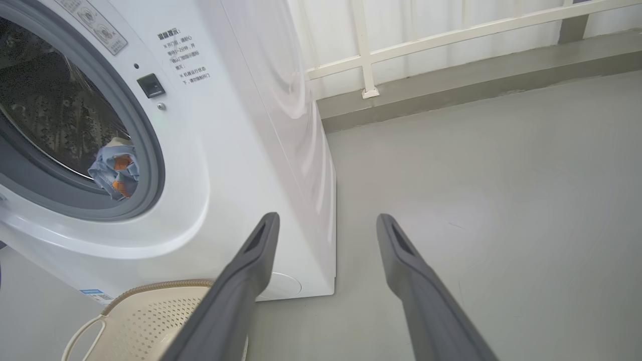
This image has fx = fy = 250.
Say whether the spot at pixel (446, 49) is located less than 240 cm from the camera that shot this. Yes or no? yes
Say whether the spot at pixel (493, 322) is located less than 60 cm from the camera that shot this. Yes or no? yes
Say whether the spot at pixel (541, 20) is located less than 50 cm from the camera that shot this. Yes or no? no
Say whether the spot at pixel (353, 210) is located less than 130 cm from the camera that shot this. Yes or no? yes
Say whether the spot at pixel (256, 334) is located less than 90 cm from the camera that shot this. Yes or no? yes
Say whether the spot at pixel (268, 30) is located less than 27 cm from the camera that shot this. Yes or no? no
